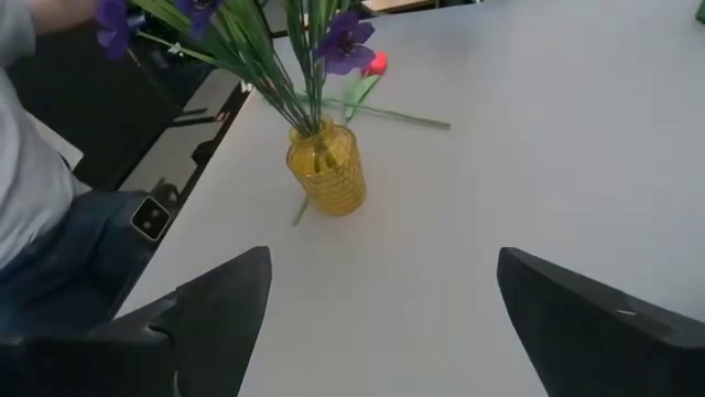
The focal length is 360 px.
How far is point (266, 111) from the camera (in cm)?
57.7
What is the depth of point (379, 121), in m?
0.473
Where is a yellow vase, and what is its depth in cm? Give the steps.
Location: (324, 154)
Edges: (294, 175), (359, 160)
Span in the image = √((359 - 294)² + (175 - 160)²) = 67 px
Actual span ≈ 6.6 cm
Depth = focal length · actual span / span in the image = 360 · 6.6 / 67 = 35.5 cm
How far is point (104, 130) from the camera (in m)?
2.086
